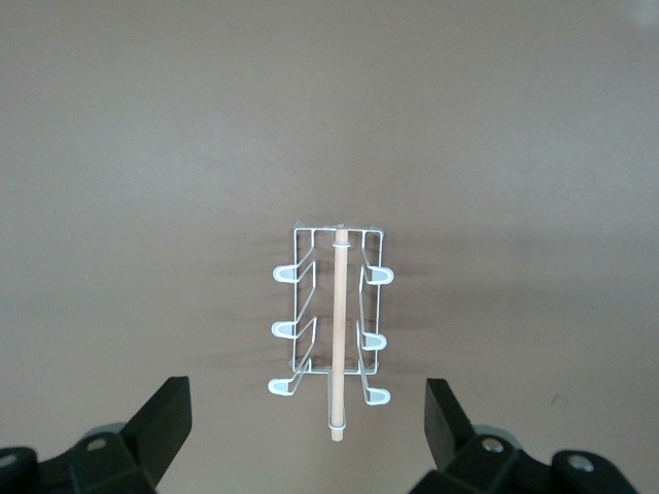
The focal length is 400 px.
Query: the depth at the surface at (x=592, y=300)? Answer in cm.
Result: 62.6 cm
Query: Between the surface at (x=362, y=352) and the surface at (x=94, y=471), which is further from where the shot was taken?
Result: The surface at (x=362, y=352)
Query: If I'm looking through this camera, how far away is the surface at (x=497, y=106)? Answer in cm.
Result: 58.8 cm
Query: how far away is the surface at (x=117, y=77) from the camera in this shot
Answer in cm.
Result: 58.2 cm
Query: The surface at (x=303, y=171) is less than 30 cm from camera, true?
Result: No
Query: At what distance from the camera does the surface at (x=401, y=393) appear? Answer in cm.
Result: 64.8 cm
